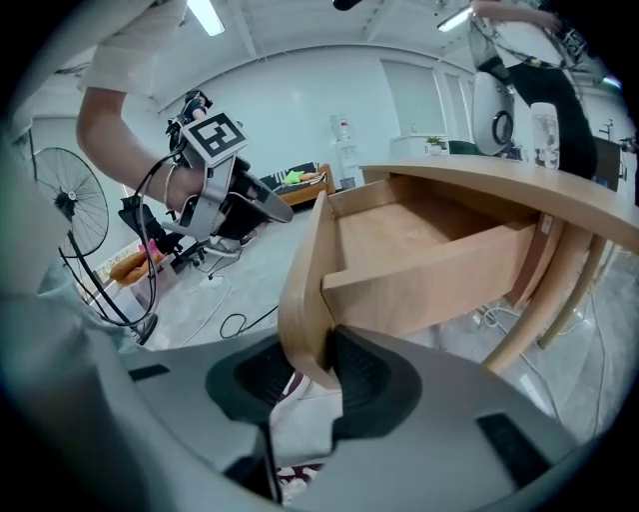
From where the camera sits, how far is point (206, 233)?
0.169 m

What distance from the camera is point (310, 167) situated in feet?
7.229

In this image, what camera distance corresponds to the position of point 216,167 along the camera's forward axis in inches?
5.72

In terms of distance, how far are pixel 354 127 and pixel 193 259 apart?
119.42 inches

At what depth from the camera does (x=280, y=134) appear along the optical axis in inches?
77.15

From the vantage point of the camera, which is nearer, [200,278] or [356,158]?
[200,278]

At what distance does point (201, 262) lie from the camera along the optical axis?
1.424 meters

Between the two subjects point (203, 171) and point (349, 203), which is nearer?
point (203, 171)

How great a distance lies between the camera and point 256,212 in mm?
216

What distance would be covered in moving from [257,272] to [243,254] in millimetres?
447

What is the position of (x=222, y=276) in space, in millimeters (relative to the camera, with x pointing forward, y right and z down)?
(1030, -728, 190)

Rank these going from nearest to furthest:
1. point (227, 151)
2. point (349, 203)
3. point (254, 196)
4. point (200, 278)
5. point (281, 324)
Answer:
1. point (281, 324)
2. point (227, 151)
3. point (254, 196)
4. point (349, 203)
5. point (200, 278)

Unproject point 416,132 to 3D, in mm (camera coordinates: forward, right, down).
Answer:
(2120, 1943, -2320)

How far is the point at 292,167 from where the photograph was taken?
2227 mm

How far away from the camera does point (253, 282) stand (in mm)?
871

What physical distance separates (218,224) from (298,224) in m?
1.440

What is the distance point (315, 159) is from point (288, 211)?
2.440 metres

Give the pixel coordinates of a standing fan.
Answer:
(81,215)
